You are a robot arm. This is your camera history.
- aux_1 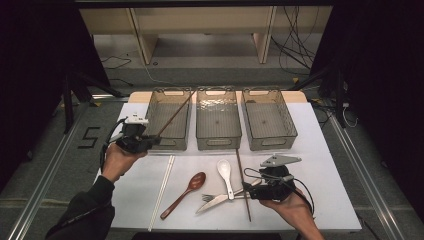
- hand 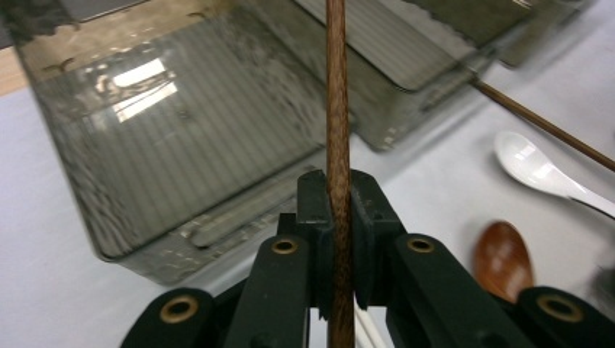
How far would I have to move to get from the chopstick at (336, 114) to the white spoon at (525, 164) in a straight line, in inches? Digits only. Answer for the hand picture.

8.8

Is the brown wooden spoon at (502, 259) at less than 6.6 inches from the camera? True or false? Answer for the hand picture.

False

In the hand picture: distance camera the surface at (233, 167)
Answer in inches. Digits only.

10.0

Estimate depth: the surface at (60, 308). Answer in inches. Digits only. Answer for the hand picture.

7.9

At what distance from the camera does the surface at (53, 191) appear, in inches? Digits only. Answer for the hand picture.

9.4

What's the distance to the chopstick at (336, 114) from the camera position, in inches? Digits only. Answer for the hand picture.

4.3

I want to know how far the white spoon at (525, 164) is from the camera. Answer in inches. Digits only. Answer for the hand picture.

10.0

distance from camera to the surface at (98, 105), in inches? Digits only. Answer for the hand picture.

11.0

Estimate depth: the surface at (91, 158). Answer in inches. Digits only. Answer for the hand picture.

8.8

